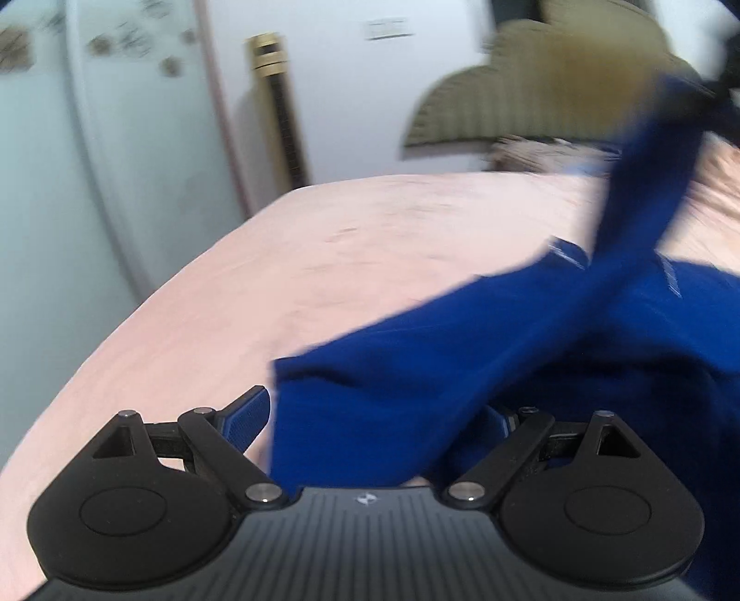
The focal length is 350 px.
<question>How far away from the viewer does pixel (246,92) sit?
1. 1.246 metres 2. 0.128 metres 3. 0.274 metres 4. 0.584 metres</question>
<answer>1</answer>
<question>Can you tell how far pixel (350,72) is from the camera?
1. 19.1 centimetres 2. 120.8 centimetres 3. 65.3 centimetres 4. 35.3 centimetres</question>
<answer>2</answer>
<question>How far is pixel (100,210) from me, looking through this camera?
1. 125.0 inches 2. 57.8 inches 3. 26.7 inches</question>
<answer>3</answer>
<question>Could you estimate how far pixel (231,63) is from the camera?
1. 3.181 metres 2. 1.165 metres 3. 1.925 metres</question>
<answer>2</answer>
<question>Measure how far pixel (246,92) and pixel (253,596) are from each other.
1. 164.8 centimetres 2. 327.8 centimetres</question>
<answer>1</answer>
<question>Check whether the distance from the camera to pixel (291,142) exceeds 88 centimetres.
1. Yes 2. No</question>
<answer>1</answer>
